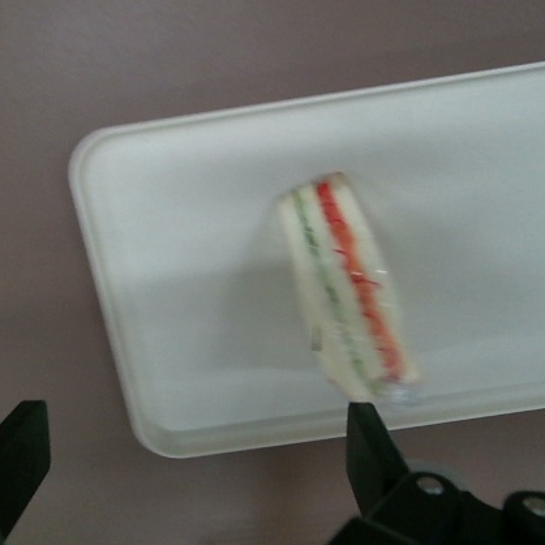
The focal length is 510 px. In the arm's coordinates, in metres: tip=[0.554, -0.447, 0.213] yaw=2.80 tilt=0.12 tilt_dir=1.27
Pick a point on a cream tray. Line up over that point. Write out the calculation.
Cream tray: at (198, 224)
Spot straight below the gripper: (219, 236)
Gap right in the picture: about -0.015 m
Gap up in the picture: about 0.010 m
Picture right, in the arm's axes = (cos(yaw), sin(yaw)) = (cos(2.80), sin(2.80)) = (-0.942, 0.335)
Picture up, in the arm's axes = (-sin(yaw), cos(yaw)) = (-0.335, -0.942)
Move = gap right * picture right + gap up * picture up = -0.015 * (-0.942, 0.335) + 0.010 * (-0.335, -0.942) = (0.011, -0.014) m
New position = tip + move = (0.554, -0.447) + (0.011, -0.014) = (0.565, -0.461) m
Length of the move = sqrt(0.011^2 + (-0.014)^2) = 0.018 m
Lined up to begin with (within 0.02 m)? 0.018 < 0.02, so yes
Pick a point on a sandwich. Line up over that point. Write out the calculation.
Sandwich: at (347, 291)
Spot straight below the gripper: (219, 236)
Gap right in the picture: about 0.080 m
Gap up in the picture: about -0.018 m
Picture right, in the arm's axes = (cos(yaw), sin(yaw)) = (cos(2.80), sin(2.80)) = (-0.942, 0.335)
Picture up, in the arm's axes = (-sin(yaw), cos(yaw)) = (-0.335, -0.942)
Move = gap right * picture right + gap up * picture up = 0.080 * (-0.942, 0.335) + (-0.018) * (-0.335, -0.942) = (-0.069, 0.044) m
New position = tip + move = (0.554, -0.447) + (-0.069, 0.044) = (0.485, -0.403) m
Length of the move = sqrt((-0.069)^2 + 0.044^2) = 0.082 m
Lined up to begin with (within 0.02 m)? 0.082 >= 0.02, so no
